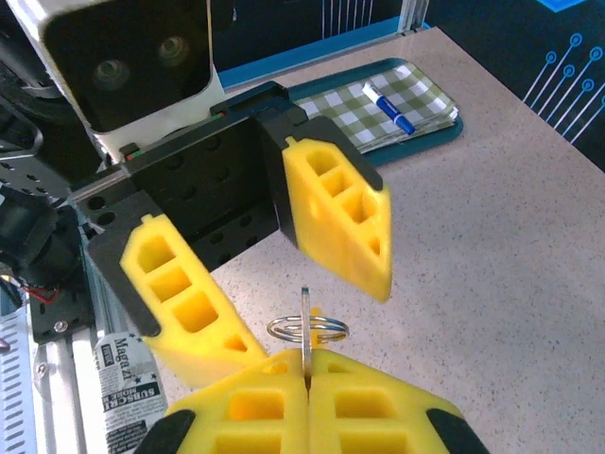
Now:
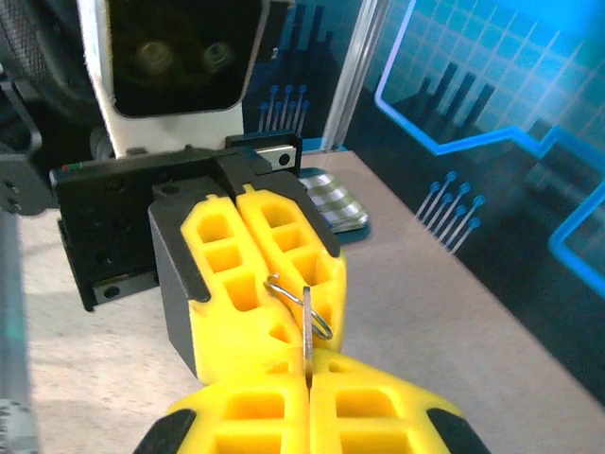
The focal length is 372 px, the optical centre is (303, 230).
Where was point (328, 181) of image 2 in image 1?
[408, 72]
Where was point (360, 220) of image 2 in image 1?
[450, 117]
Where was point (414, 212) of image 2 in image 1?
[521, 96]
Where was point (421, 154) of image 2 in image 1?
[531, 15]
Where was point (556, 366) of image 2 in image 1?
out of view
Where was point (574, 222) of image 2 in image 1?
out of view
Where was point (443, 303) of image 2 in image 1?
[557, 207]
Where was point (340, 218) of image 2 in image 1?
[425, 117]
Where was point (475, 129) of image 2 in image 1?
out of view
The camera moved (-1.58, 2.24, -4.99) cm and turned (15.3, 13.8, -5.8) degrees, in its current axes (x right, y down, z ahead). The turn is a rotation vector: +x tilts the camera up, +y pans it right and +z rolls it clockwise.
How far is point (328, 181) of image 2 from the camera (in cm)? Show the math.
In image 1: (408, 72)
Lens distortion: small
Without the rotation = (408, 72) rotated by (-15.3, -13.8, 5.8) degrees = (321, 189)
Disparity in y = 189 − 181 = 8 px, too small to triangulate
Depth by eye ≈ 80.2 cm
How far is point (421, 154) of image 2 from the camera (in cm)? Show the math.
In image 1: (531, 15)
Lens distortion: small
Without the rotation = (531, 15) rotated by (-15.3, -13.8, 5.8) degrees = (419, 162)
Disparity in y = 162 − 154 = 8 px, too small to triangulate
Depth by eye ≈ 76.8 cm
